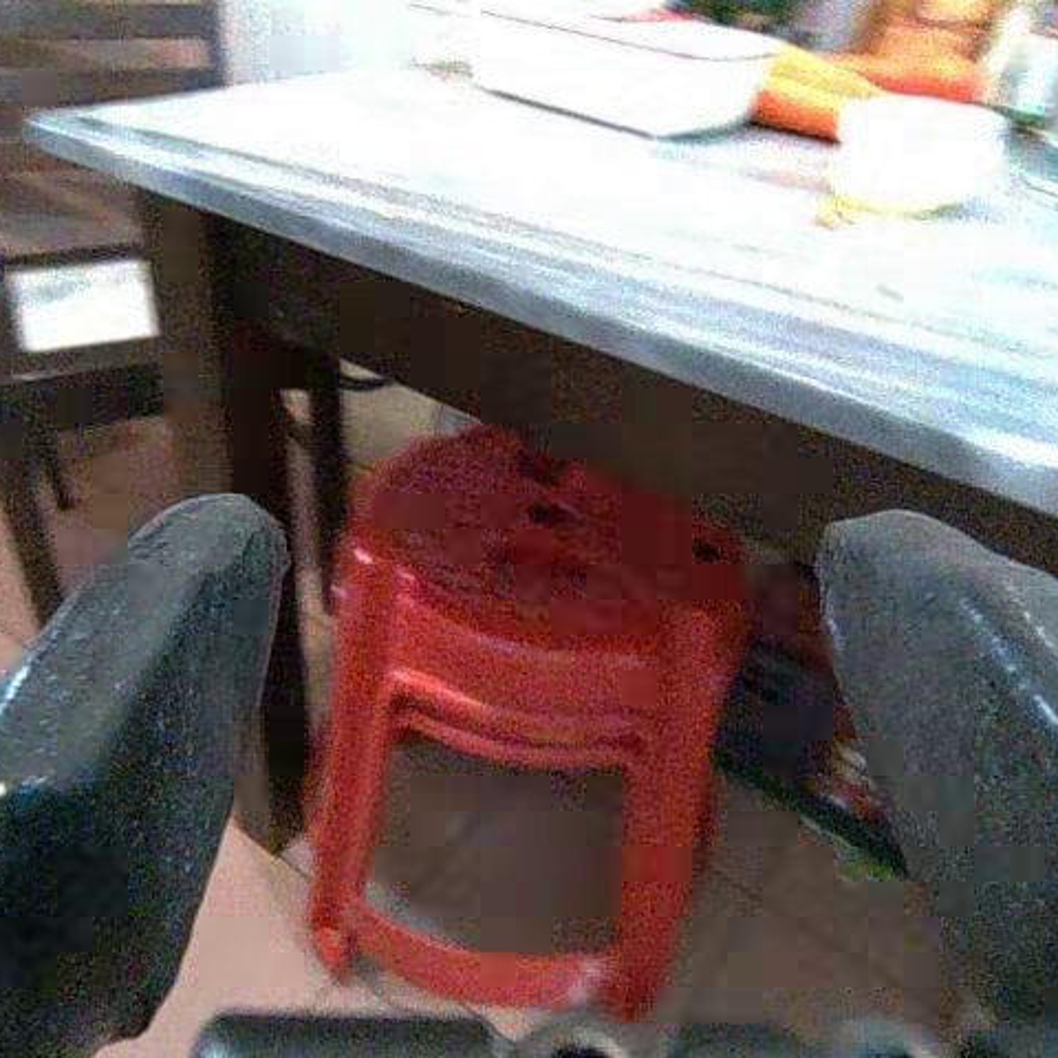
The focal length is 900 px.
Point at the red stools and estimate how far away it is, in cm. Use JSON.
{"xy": [527, 662], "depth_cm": 56.9}
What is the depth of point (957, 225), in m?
0.45
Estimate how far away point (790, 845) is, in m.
0.97
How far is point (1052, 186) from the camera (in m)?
0.51
